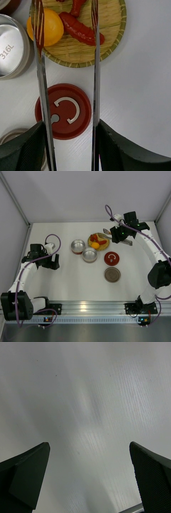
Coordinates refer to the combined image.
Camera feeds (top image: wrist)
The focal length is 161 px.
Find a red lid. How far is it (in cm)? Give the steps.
Location: (66, 115)
Opposite edges: (67, 83), (73, 137)
Apparent size = sqrt((73 - 67)**2 + (137 - 83)**2) = 54 px
Actual size ~ 11.0 cm
Distance from the camera = focal length * actual size / apparent size = 161 * 11.0 / 54 = 32.8 cm
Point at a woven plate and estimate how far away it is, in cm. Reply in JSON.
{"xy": [109, 51], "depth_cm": 29.5}
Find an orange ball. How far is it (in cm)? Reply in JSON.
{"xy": [51, 27], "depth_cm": 27.0}
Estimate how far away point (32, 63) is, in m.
0.326
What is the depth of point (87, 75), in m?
0.326
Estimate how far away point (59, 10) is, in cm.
30.1
